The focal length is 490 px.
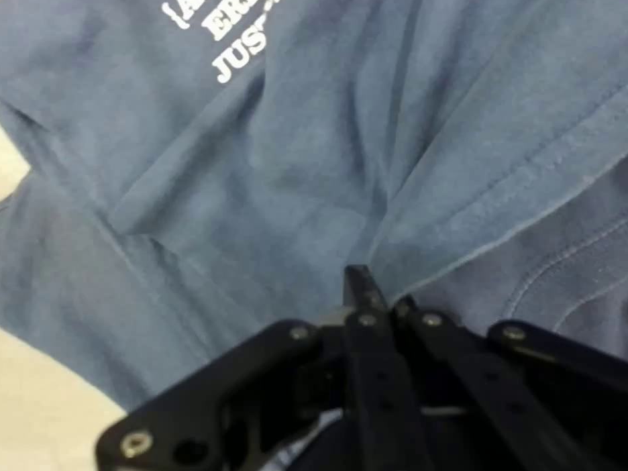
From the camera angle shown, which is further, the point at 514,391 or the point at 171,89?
the point at 171,89

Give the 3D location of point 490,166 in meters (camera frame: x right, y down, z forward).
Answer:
(0.052, -0.021, 0.152)

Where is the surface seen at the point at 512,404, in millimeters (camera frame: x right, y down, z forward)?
(36, 31, 92)

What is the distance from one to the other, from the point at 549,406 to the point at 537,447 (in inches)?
1.47

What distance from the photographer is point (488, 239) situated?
14.8 centimetres

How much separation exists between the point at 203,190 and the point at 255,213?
25 millimetres

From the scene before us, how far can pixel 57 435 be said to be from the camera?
29.0 centimetres

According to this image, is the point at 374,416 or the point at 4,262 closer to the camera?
the point at 374,416

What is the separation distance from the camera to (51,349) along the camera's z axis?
0.842 ft

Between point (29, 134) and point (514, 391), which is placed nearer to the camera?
point (514, 391)

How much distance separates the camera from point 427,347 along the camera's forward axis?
11.7 centimetres

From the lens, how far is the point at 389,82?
0.20 m

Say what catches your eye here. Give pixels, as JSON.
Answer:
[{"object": "shirt", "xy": [282, 168]}]

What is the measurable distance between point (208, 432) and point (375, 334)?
0.05m

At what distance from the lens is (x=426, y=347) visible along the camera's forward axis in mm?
118

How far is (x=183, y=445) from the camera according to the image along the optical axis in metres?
0.09

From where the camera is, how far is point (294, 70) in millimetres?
199
